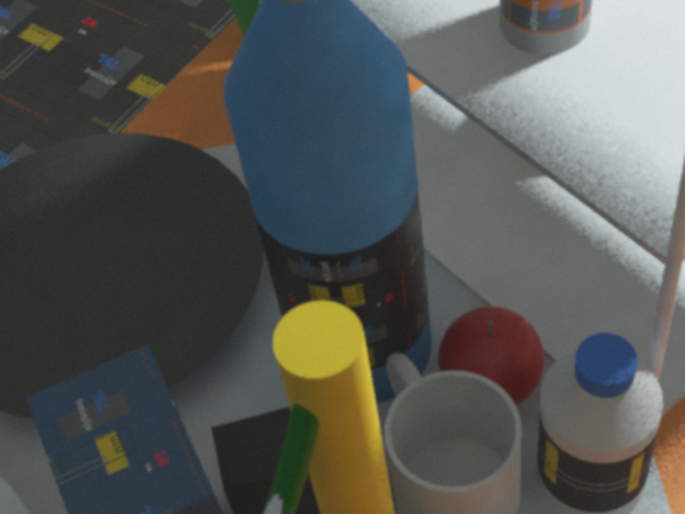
[request] From this vantage point, how far off is the bottle at (331,153), in millimetres?
[reply] about 549 millimeters
[request] Check if the box at (140,501) is closer to camera than the plate at (88,266). Answer yes or no.
[reply] yes
[request] Give me the range from the camera to the spot at pixel (678,89). (Unit: millimetres)
[reply] about 628 millimeters
[request] Not the pixel distance, the real one: how far is the spot at pixel (269,310) from the plate at (88,266), in millimetres?
[reply] about 130 millimeters
[request] Check if the spot at pixel (242,412) is closer to camera than the spot at pixel (113,385). Answer yes or no.
[reply] no
[request] What's the distance from my viewpoint to the spot at pixel (269,310), in millimetres?
[reply] about 782 millimeters
[request] Find the distance between the spot at pixel (113,385) and the bottle at (331,153). (Unit: millimetres)
[reply] about 148 millimeters
[request] What is the depth value of the spot at pixel (503,156), in millimetres?
[reply] about 831 millimeters
